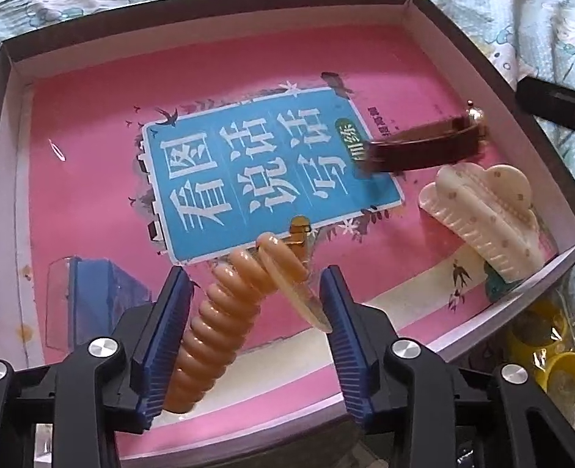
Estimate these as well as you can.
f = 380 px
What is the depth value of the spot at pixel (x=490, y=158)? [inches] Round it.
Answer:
The depth of the spot at pixel (x=490, y=158) is 9 in.
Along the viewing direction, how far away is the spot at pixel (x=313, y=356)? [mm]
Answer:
Along the camera's viewing axis, the spot at pixel (x=313, y=356) is 152 mm out.
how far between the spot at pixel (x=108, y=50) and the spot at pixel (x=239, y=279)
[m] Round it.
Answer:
As the crow flies, the spot at pixel (x=108, y=50) to the spot at pixel (x=239, y=279) is 0.18 m.
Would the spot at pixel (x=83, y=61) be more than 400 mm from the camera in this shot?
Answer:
No
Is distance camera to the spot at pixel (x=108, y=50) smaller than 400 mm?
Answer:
Yes
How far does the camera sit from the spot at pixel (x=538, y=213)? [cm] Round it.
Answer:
The depth of the spot at pixel (x=538, y=213) is 21 cm.
